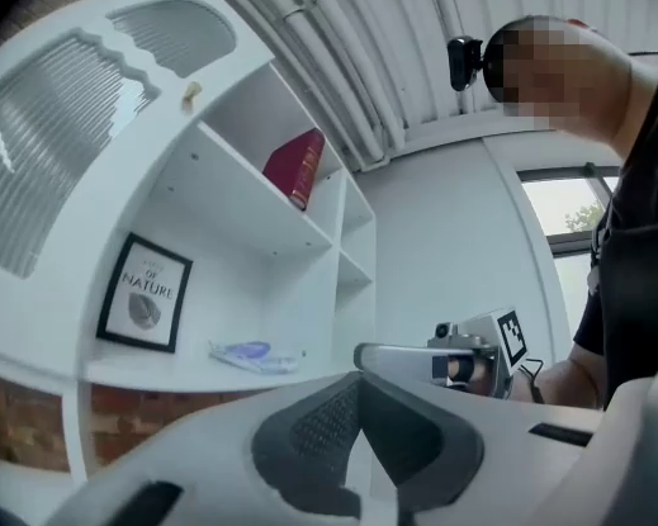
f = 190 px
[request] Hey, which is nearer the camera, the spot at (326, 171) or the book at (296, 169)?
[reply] the book at (296, 169)
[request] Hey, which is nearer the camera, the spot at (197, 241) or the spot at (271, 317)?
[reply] the spot at (197, 241)
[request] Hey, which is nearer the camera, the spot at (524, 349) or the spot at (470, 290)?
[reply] the spot at (524, 349)
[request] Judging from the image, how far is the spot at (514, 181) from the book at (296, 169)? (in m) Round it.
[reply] around 1.28 m
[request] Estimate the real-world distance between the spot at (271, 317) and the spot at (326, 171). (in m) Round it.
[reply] around 0.52 m
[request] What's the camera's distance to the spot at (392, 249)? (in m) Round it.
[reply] around 1.13 m
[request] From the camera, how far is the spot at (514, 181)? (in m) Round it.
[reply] around 0.81 m
